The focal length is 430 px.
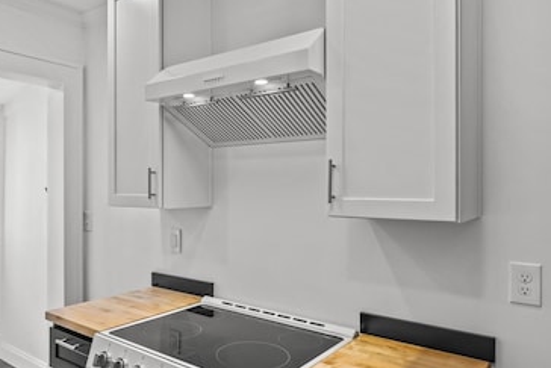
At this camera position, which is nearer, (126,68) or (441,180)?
(441,180)

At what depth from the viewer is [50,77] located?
98.2 inches

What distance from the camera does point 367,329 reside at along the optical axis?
5.47 ft

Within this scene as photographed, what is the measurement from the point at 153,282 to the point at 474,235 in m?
1.60

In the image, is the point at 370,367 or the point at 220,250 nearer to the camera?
the point at 370,367

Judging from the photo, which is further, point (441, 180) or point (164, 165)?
point (164, 165)

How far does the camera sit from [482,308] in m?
1.47

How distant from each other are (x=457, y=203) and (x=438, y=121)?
236 mm

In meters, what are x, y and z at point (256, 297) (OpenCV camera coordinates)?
(-0.09, 0.51, 1.97)

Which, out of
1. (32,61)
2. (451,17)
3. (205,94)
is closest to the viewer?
(451,17)

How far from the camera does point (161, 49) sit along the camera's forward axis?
6.15 feet

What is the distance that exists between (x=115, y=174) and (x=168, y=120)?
1.37 ft

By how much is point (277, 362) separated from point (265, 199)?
2.39 feet

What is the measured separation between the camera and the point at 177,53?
1.93 m

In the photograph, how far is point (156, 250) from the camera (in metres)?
2.33

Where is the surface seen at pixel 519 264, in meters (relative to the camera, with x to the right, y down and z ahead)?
(0.74, 0.25, 1.42)

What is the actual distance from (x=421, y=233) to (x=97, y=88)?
209 centimetres

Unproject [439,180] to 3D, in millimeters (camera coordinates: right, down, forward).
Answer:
(455, -9, 1282)

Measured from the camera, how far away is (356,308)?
1.71 m

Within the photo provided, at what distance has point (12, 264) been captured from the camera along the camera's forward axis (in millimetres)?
3377

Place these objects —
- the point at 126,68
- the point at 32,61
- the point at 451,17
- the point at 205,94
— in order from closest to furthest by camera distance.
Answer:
the point at 451,17 < the point at 205,94 < the point at 126,68 < the point at 32,61

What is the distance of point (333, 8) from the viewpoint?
4.66ft

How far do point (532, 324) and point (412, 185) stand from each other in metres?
0.57
